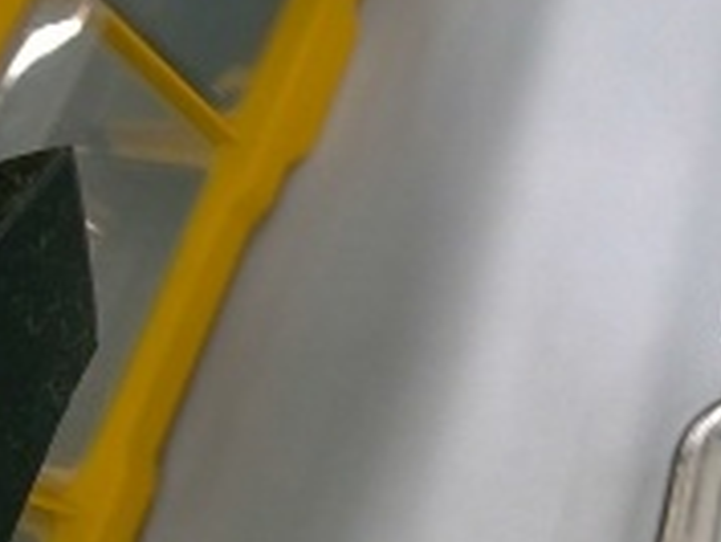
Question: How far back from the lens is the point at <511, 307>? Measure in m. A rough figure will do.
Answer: approx. 0.24 m

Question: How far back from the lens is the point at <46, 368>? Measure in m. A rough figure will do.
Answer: approx. 0.10 m

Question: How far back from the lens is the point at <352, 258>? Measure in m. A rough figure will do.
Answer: approx. 0.27 m

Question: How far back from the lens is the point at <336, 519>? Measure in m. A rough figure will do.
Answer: approx. 0.23 m

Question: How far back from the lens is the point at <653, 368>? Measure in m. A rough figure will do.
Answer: approx. 0.21 m

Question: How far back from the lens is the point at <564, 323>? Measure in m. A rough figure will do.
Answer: approx. 0.23 m

